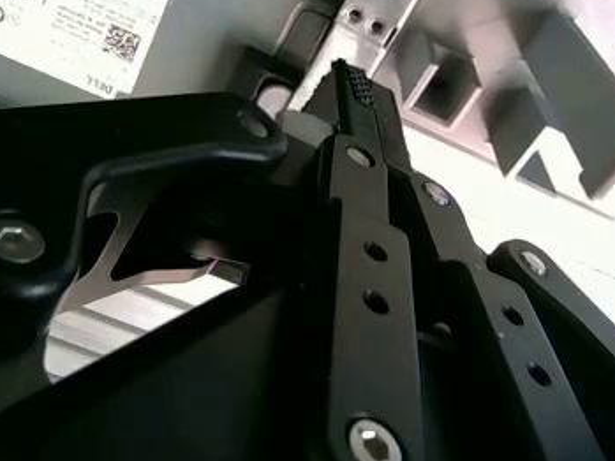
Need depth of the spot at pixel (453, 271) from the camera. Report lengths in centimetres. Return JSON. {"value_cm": 10.7}
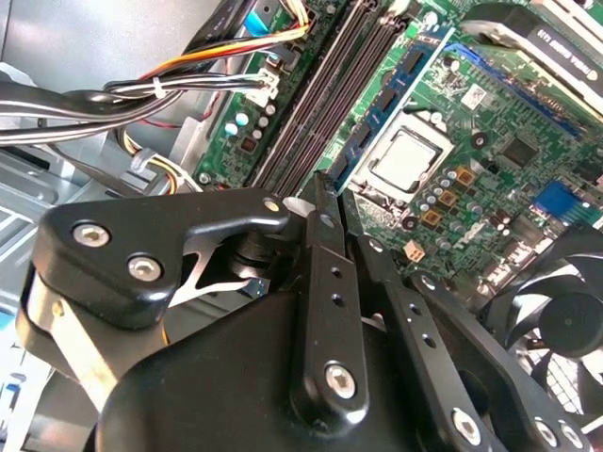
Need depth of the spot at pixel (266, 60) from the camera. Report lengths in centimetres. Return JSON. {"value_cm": 21.5}
